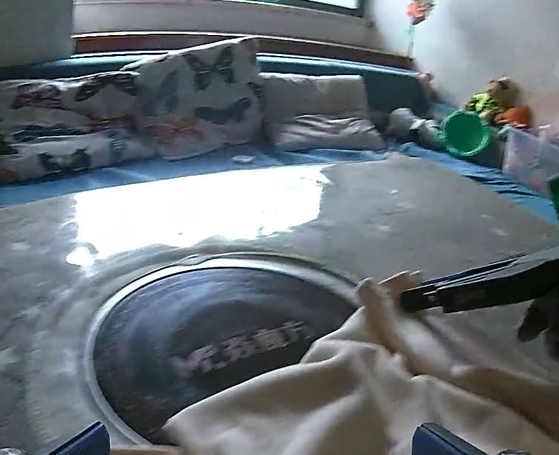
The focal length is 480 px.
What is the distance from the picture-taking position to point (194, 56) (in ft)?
5.937

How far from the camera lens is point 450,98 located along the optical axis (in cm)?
259.3

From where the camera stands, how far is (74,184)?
1.401 m

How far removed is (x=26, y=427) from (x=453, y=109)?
2655 mm

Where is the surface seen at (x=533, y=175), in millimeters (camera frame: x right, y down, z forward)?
(1156, -280, 1932)

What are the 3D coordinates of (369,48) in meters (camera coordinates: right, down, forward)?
(0.562, -1.141, 2.795)

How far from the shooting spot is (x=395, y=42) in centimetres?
289.5

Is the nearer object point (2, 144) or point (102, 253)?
point (102, 253)

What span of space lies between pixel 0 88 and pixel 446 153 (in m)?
1.995

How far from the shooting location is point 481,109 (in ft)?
7.547

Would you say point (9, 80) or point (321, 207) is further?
point (9, 80)

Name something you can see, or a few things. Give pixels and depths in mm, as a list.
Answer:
- round black inset hob [209, 335]: 343 mm
- crumpled cream-coloured cloth garment [310, 436]: 227 mm

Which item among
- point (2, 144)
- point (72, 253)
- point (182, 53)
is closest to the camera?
point (72, 253)

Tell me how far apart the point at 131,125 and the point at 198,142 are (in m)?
0.271

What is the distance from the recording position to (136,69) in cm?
170.3

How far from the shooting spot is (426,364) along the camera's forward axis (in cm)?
31.0

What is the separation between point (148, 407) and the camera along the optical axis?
0.886 ft

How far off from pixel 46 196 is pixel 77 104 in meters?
0.466
